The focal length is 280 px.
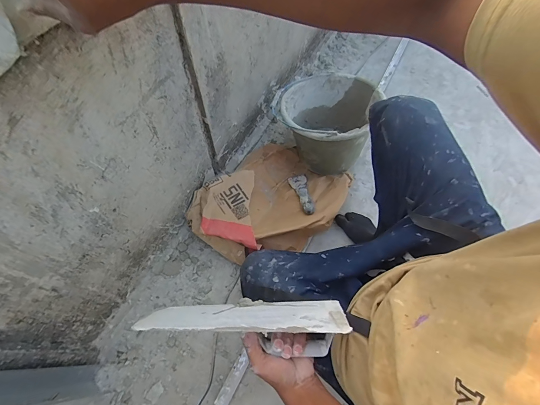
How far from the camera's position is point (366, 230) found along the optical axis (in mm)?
831

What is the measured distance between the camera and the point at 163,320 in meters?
0.41

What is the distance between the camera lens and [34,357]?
0.50 m

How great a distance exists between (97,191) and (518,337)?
1.903 feet

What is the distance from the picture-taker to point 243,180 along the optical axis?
0.81 metres

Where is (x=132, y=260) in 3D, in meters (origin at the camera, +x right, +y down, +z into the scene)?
(-0.333, 0.141, 0.688)

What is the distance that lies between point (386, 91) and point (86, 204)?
1.12 m

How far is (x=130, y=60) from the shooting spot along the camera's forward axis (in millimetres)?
448

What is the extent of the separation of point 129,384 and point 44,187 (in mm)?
515

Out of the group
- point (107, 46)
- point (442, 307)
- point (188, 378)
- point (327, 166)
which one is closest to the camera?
point (442, 307)

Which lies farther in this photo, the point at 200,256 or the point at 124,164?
the point at 200,256

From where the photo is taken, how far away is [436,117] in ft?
1.61

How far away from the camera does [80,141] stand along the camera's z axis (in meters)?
0.43

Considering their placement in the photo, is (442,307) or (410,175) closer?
(442,307)

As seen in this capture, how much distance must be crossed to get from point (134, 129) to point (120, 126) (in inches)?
1.29

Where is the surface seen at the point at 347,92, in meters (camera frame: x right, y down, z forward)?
(0.243, -0.344, 0.890)

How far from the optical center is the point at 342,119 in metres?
0.96

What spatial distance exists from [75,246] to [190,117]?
34.8cm

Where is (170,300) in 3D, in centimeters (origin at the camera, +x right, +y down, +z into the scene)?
(-26.6, 26.3, 75.9)

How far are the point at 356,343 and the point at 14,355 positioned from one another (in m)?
0.55

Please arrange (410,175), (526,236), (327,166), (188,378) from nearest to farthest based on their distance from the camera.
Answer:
(526,236)
(410,175)
(188,378)
(327,166)

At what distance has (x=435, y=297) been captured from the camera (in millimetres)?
341

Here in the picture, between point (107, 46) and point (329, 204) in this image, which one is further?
point (329, 204)
